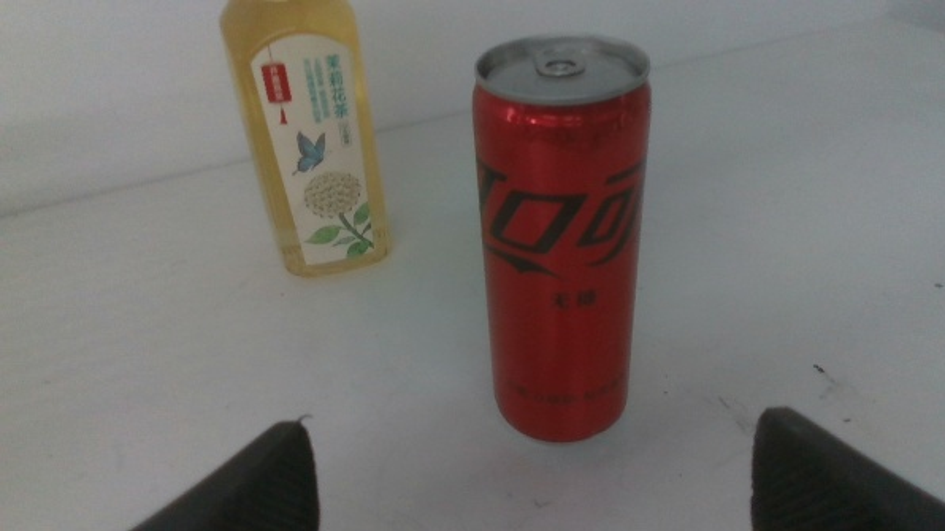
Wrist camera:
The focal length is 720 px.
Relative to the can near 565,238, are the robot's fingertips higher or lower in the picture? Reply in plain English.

In the picture, the robot's fingertips appear lower than the can near 565,238.

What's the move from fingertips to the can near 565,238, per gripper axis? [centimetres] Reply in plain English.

I'd say 1.4 centimetres to the right, 0.4 centimetres up and 11.9 centimetres forward.

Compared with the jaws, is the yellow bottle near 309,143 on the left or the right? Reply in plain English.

Left!

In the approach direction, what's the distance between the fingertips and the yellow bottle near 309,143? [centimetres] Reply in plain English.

I'd say 25.0 centimetres.

